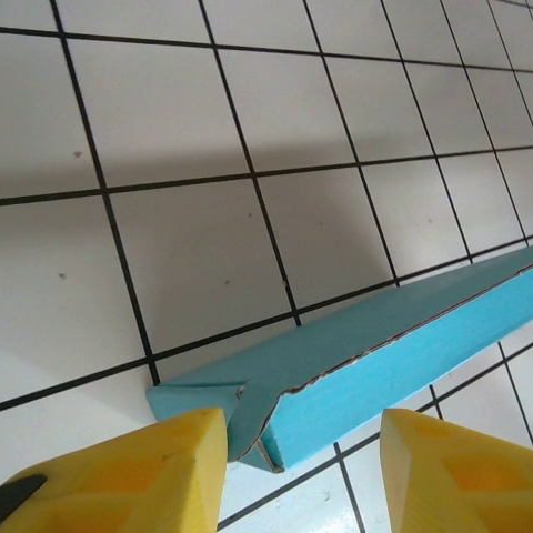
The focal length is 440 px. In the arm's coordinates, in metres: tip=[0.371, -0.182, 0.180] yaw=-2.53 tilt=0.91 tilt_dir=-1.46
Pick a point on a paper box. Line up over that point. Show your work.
Paper box: pixel (420, 330)
Spot straight below the gripper: (132, 414)
Gap right in the image ≈ 0.072 m
Gap up in the image ≈ 0.031 m
Image right, in the arm's axes = (cos(yaw), sin(yaw)) = (cos(-2.53), sin(-2.53)) = (-0.819, -0.574)
Image up, in the arm's axes = (-sin(yaw), cos(yaw)) = (0.574, -0.819)
Move = gap right × image right + gap up × image up = 0.072 × (-0.819, -0.574) + 0.031 × (0.574, -0.819) = (-0.041, -0.067) m
Target = tip + move = (0.371, -0.182) + (-0.041, -0.067) = (0.330, -0.249) m
Length of the move = √((-0.041)² + (-0.067)²) = 0.079 m
Lined up before moving (within 0.02 m)? 0.079 ≥ 0.02, so no
